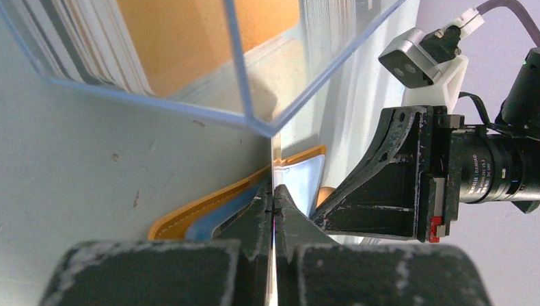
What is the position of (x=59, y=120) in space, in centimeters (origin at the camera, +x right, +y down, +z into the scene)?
(-5.4, -0.8, 7.6)

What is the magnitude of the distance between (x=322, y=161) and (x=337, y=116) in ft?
0.171

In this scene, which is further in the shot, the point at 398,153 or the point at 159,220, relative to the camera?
the point at 398,153

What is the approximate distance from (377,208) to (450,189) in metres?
0.053

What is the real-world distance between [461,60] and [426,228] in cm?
13.7

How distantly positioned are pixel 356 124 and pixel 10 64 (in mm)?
307

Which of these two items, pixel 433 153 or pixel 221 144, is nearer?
pixel 221 144

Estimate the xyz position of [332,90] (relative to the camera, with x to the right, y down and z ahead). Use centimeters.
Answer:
(5.2, -5.2, 24.5)

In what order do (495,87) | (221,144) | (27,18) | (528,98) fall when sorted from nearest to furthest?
(27,18), (221,144), (528,98), (495,87)

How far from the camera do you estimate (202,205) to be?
0.130 metres

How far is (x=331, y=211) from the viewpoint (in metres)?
0.229

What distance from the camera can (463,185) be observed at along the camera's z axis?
0.217m

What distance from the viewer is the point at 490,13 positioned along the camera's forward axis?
52.0cm

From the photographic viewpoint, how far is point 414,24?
555 millimetres

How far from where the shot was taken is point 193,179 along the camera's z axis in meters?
0.123

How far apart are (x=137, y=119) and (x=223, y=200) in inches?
2.42

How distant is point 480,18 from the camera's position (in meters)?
0.230

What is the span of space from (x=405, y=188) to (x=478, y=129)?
86mm

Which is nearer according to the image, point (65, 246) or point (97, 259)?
point (97, 259)

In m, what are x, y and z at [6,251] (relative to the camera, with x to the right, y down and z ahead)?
(-0.064, 0.024, 0.072)

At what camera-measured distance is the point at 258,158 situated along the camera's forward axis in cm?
16.4

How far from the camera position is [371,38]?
12.53 inches

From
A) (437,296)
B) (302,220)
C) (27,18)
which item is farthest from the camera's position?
(302,220)
